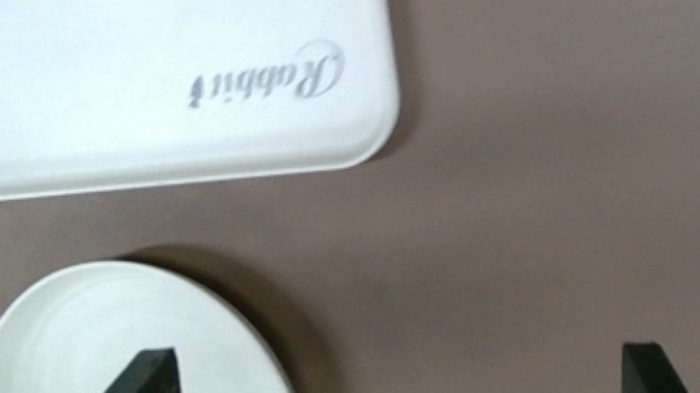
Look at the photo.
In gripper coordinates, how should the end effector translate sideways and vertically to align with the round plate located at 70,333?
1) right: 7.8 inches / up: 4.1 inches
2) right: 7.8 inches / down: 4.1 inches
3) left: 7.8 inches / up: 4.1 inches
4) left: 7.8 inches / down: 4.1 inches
4)

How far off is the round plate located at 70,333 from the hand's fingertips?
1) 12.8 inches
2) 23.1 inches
1)

